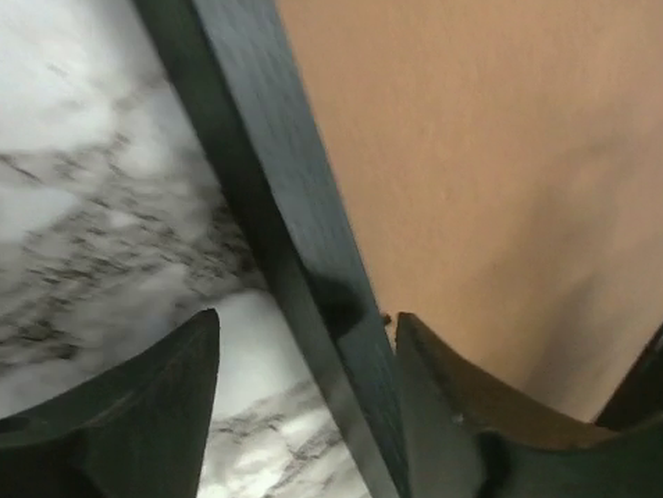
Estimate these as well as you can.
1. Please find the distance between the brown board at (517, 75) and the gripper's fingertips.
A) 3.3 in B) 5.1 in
B
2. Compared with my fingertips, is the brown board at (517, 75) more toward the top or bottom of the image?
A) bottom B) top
B
